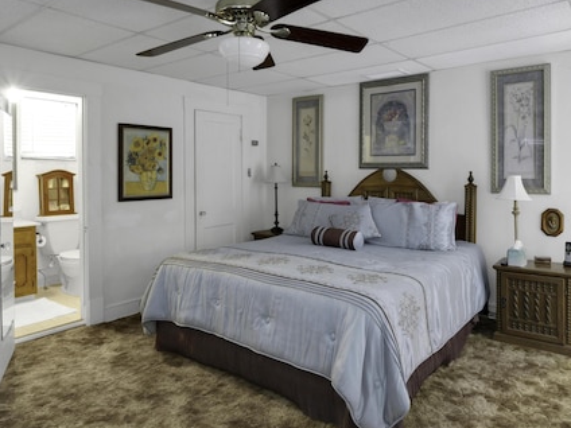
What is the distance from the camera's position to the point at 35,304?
16.4 feet

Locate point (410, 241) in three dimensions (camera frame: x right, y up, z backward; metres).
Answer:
(1.10, -0.24, -3.95)

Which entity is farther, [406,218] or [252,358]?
[406,218]

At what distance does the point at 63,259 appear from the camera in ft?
16.8

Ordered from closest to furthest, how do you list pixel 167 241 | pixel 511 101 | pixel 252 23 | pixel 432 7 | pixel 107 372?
pixel 252 23, pixel 432 7, pixel 107 372, pixel 511 101, pixel 167 241

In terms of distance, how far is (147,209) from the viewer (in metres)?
4.70

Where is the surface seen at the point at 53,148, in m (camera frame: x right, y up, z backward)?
(-2.85, 0.82, -5.57)

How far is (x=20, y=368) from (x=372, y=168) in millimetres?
3716

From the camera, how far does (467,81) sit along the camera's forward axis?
4.27m

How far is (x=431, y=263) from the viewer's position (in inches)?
133

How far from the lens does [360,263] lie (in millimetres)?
3339

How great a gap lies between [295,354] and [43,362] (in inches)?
82.4

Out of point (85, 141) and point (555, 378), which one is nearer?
point (555, 378)

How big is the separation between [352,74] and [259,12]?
8.63 feet

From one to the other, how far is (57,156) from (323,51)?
3679 mm

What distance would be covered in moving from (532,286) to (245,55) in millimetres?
2940

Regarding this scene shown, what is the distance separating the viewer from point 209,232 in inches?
210

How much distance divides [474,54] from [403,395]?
298cm

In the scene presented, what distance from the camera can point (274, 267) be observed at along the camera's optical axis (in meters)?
3.22

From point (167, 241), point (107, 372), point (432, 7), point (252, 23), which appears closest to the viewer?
point (252, 23)

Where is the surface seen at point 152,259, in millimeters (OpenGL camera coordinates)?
(-1383, -460, -4802)

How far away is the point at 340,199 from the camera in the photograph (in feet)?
15.8

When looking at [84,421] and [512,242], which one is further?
[512,242]
